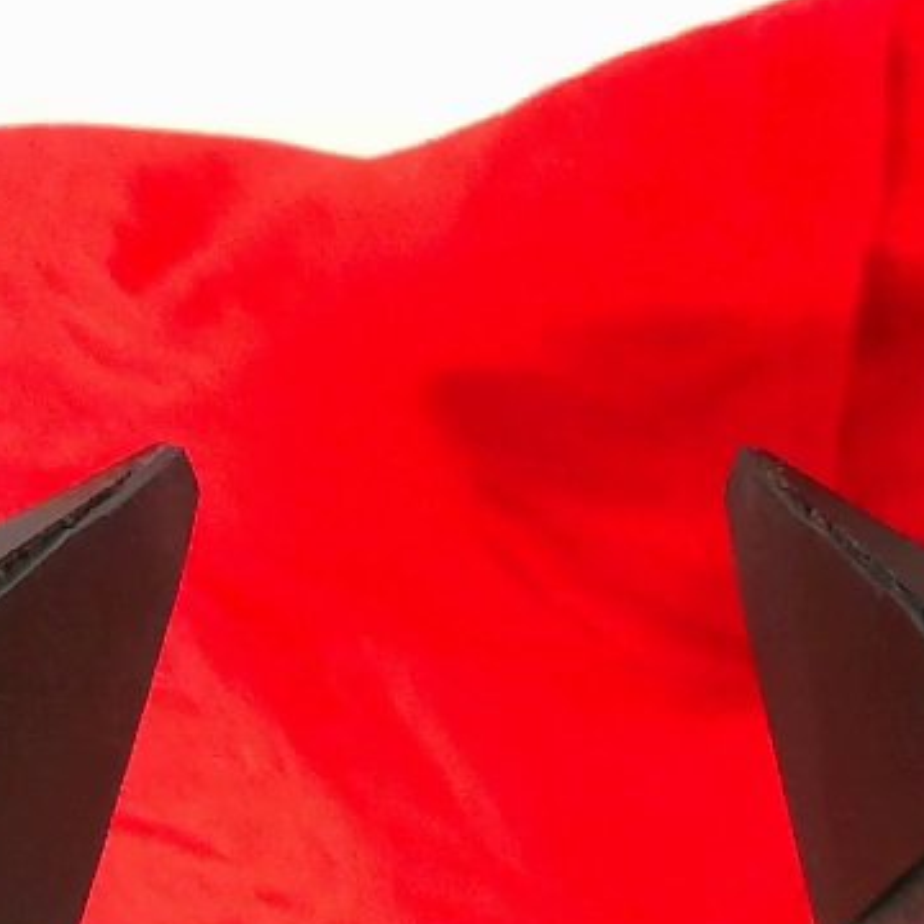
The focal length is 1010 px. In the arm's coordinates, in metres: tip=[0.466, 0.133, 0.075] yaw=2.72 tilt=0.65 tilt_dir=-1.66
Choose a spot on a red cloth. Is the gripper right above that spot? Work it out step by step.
Red cloth: pixel (840, 229)
Spot straight below the gripper: (534, 373)
Offset right in the picture ~ 0.055 m
Offset up in the picture ~ 0.031 m
Picture right, in the arm's axes = (cos(yaw), sin(yaw)) = (cos(2.72), sin(2.72)) = (-0.912, 0.409)
Picture up, in the arm's axes = (-sin(yaw), cos(yaw)) = (-0.409, -0.912)
Move = offset right * picture right + offset up * picture up = 0.055 * (-0.912, 0.409) + 0.031 * (-0.409, -0.912) = (-0.063, -0.006) m
New position = tip + move = (0.466, 0.133) + (-0.063, -0.006) = (0.403, 0.127) m
Length of the move = sqrt((-0.063)**2 + (-0.006)**2) = 0.063 m
Lined up (within 0.02 m)? 0.063 >= 0.02, so no
